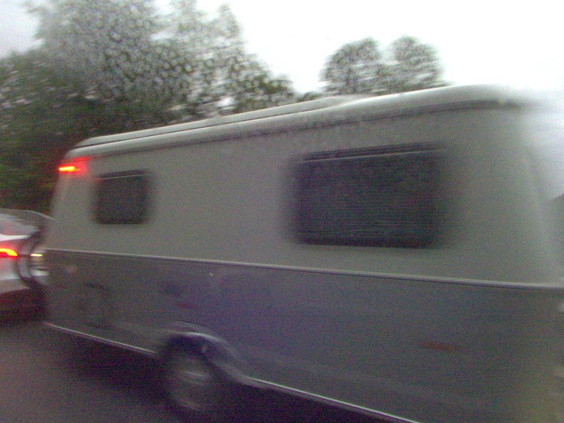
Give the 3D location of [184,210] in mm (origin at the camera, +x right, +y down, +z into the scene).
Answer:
(-718, -10, 2762)

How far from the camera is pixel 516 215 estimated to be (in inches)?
71.7

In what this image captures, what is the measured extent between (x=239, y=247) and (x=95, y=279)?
1.58 m

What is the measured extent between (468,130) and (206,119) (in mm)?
1843

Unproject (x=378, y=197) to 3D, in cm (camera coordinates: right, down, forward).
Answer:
(52, -7, 208)

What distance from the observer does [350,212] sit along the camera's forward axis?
2.14m

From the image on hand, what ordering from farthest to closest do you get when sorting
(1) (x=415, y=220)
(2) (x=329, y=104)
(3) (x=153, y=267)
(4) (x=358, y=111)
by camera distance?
(3) (x=153, y=267)
(2) (x=329, y=104)
(4) (x=358, y=111)
(1) (x=415, y=220)

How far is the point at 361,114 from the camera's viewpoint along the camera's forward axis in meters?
2.16

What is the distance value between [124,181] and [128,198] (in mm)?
140

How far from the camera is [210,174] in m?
2.62

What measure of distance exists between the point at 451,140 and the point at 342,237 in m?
0.72

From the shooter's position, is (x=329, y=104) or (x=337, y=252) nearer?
(x=337, y=252)

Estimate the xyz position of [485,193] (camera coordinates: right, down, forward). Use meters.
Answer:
(0.98, -0.08, 1.89)

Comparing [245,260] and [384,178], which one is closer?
[384,178]

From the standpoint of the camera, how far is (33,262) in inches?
180

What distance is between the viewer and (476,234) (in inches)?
74.5

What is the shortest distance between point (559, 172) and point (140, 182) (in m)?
2.66

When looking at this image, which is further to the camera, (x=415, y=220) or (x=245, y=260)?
(x=245, y=260)

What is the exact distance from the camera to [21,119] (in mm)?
24183

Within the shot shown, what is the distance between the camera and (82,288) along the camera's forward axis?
497cm

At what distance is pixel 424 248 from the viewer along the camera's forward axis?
1.90 m

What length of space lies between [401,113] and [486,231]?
0.70 metres

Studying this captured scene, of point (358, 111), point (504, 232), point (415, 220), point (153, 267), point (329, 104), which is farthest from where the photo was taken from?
point (153, 267)
